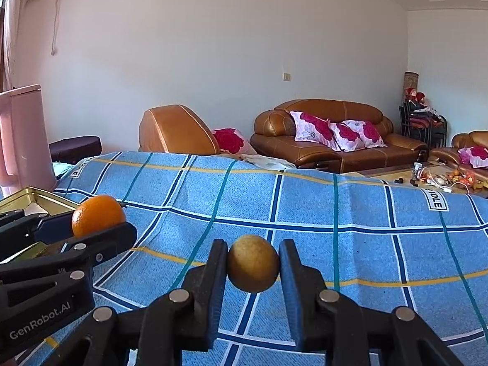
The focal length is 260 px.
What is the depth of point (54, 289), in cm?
7.3
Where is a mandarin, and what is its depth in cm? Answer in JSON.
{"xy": [98, 214], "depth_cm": 14.1}
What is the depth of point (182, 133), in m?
1.280
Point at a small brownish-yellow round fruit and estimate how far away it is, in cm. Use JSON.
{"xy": [253, 264], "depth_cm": 10.1}
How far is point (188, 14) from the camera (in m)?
2.103
